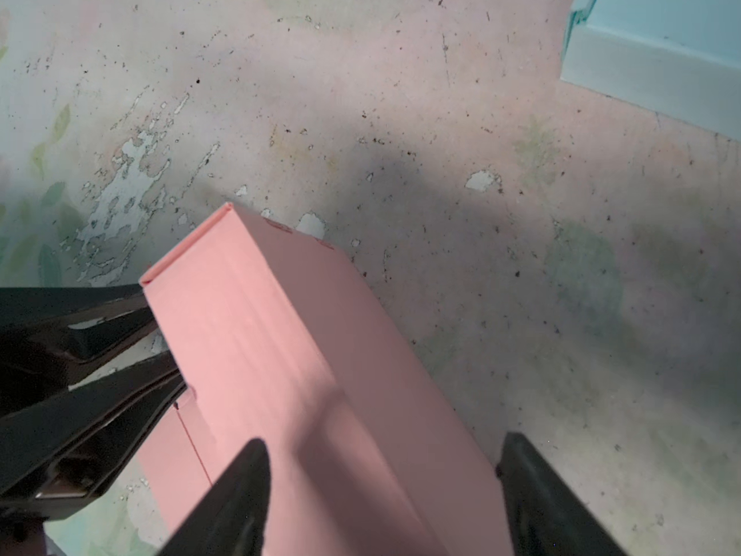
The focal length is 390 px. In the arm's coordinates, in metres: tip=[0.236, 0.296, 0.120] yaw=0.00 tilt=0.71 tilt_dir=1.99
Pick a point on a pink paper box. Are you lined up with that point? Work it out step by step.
Pink paper box: pixel (304, 373)
Going straight down, the gripper lands at: (380, 453)
Gap right in the picture ≈ -0.022 m
Gap up in the picture ≈ 0.017 m
Picture right, in the arm's axes = (cos(yaw), sin(yaw)) = (cos(0.00), sin(0.00)) = (1.000, 0.000)
Picture up, in the arm's axes = (-sin(yaw), cos(yaw)) = (0.000, 1.000)
Move = gap right · picture right + gap up · picture up = -0.022 · (1.000, 0.000) + 0.017 · (0.000, 1.000) = (-0.022, 0.017) m
Goal = tip + move = (0.236, 0.296) + (-0.022, 0.017) = (0.214, 0.313) m
Distance to move = √((-0.022)² + 0.017²) = 0.028 m
Lined up (within 0.02 m)? 0.028 ≥ 0.02, so no
